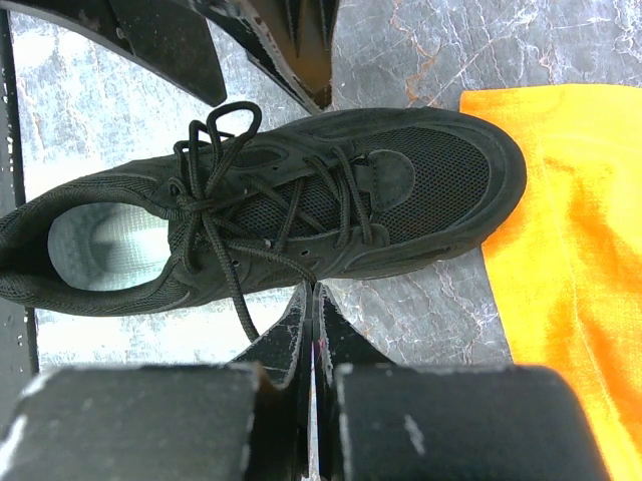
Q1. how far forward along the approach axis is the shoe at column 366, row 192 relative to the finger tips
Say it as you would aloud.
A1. six centimetres

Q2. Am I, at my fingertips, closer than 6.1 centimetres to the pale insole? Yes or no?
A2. no

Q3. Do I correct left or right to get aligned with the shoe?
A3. right

